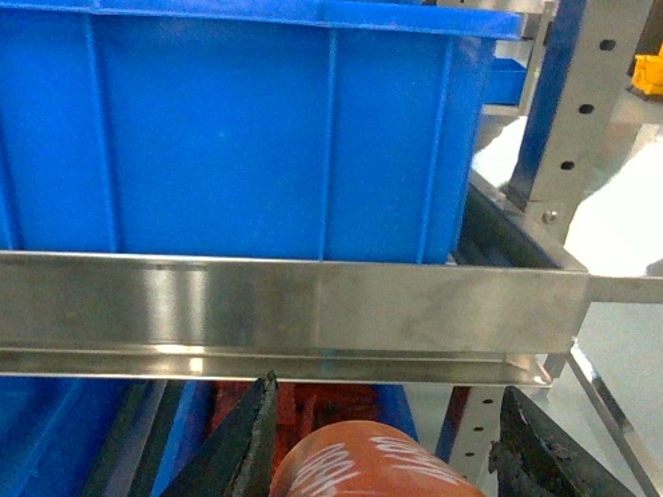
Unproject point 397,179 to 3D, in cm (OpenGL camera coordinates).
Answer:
(4.2, 4.3, -34.3)

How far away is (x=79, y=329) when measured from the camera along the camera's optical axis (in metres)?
0.362

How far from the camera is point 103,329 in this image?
0.363 m

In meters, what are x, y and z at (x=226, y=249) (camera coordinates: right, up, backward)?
(-0.070, -0.001, -0.355)

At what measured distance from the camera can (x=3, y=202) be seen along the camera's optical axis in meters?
0.329

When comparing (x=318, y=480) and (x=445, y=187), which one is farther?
(x=445, y=187)

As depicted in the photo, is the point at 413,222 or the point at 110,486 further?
the point at 110,486

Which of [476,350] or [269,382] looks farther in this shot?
[476,350]

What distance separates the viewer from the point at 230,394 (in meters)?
0.919

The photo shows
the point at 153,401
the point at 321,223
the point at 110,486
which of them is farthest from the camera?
the point at 153,401

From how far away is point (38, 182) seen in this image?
1.089ft

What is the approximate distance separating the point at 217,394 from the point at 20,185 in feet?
2.234

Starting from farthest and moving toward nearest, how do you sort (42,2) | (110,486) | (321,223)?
(110,486) > (321,223) > (42,2)

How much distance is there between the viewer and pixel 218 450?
75 mm

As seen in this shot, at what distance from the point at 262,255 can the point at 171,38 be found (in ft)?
0.466

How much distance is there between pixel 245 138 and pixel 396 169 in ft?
0.312

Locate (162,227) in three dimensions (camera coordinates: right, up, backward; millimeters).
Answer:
(-110, 13, -347)

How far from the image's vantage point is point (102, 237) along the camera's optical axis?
0.346 m

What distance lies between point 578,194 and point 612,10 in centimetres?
15.4

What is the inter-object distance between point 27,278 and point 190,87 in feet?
0.539

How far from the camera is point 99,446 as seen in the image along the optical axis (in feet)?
2.952

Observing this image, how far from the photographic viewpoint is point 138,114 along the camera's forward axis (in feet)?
1.043
